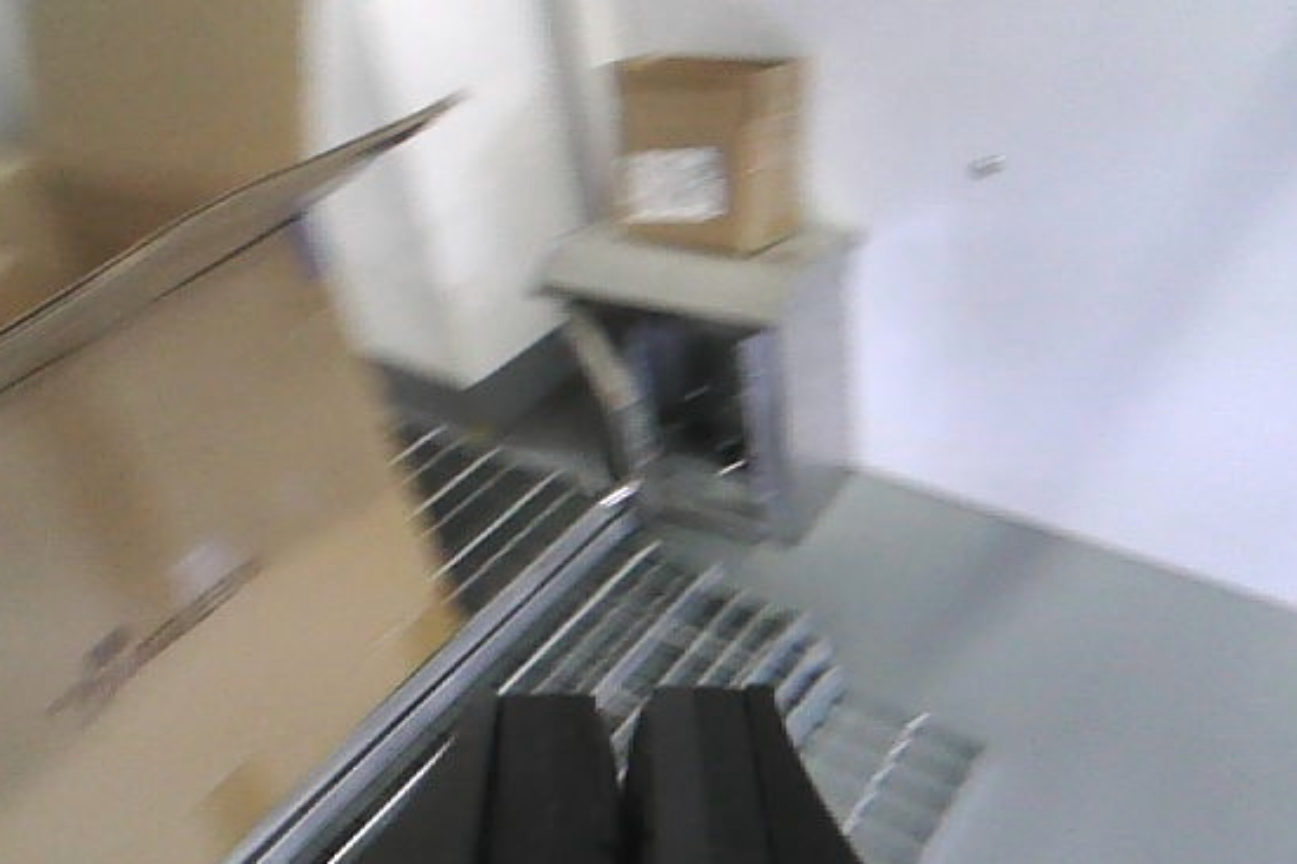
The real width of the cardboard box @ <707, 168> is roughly 21.4 cm.
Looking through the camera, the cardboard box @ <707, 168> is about 134.4 cm away.
